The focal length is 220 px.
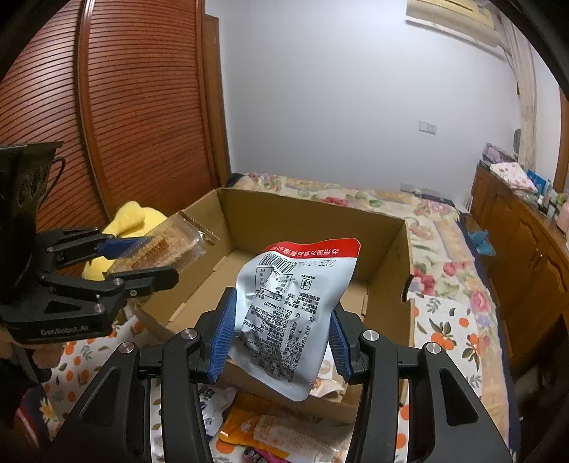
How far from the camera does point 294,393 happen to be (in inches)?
3.64

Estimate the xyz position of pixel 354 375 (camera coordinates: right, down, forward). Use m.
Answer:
(0.026, 0.048, 0.061)

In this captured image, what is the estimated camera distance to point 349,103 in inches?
60.61

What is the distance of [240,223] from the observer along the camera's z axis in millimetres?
378

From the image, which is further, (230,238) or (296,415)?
(230,238)

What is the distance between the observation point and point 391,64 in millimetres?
1196

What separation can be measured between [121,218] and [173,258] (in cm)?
60.7

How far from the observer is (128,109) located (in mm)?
619

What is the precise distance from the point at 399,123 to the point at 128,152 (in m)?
1.91

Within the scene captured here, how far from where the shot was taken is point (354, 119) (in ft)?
5.27

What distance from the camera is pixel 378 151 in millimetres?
1691

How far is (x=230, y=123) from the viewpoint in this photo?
6.589ft

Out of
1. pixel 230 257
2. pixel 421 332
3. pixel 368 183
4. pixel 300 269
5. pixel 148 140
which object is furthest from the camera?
pixel 368 183

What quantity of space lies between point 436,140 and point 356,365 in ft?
6.85

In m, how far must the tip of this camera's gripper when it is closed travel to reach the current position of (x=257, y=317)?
0.02

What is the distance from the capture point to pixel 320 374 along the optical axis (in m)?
0.21

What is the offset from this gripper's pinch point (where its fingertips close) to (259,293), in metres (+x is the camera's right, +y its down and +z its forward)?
(-0.012, -0.006, -0.013)

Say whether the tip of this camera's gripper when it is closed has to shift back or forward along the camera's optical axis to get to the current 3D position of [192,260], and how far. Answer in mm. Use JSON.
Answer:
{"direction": "forward", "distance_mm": 32}

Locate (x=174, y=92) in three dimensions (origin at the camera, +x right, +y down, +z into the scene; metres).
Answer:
(-0.503, -0.696, 0.806)

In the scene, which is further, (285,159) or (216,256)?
(285,159)

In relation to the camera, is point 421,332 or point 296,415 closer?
point 296,415

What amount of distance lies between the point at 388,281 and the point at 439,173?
1.97 m

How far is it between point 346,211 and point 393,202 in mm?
1026

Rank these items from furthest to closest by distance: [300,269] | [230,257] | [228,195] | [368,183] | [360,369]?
[368,183]
[230,257]
[228,195]
[300,269]
[360,369]

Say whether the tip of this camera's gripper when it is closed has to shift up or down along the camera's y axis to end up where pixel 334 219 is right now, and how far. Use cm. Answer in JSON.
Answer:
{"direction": "up", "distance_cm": 6.0}

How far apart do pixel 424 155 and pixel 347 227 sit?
1.85 meters

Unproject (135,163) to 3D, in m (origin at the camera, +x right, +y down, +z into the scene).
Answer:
(-0.597, -0.304, 0.740)
